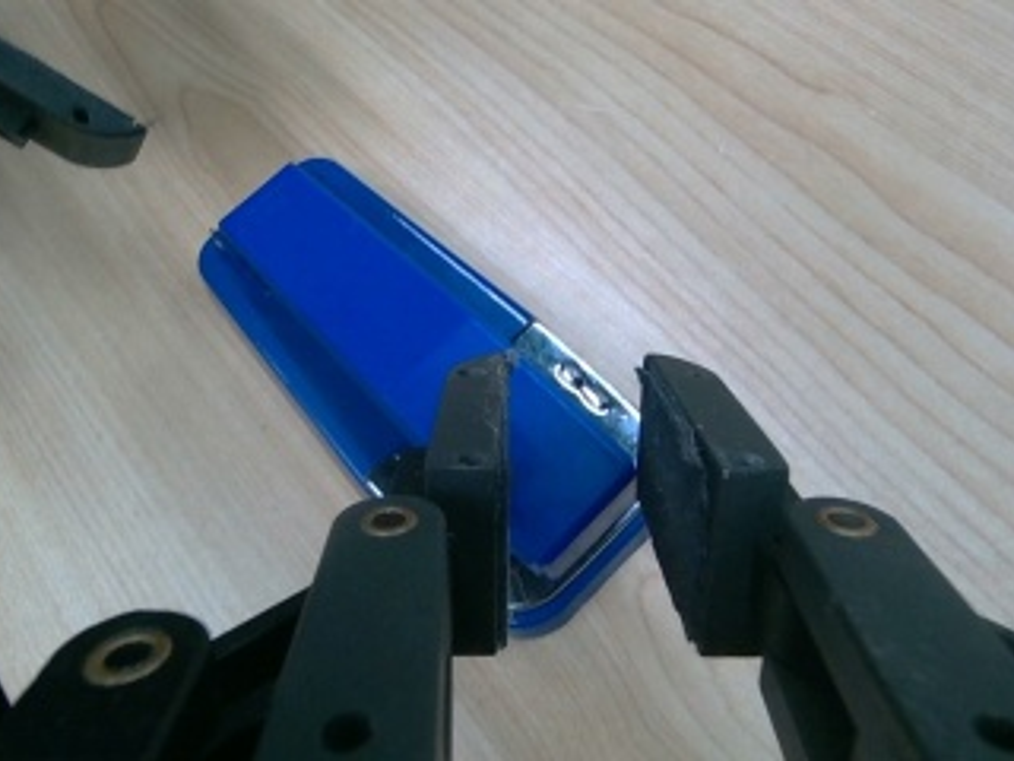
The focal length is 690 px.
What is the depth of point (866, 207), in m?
0.18
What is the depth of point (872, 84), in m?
0.19
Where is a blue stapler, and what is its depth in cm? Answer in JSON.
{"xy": [362, 309], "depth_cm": 16.3}
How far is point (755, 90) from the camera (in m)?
0.19
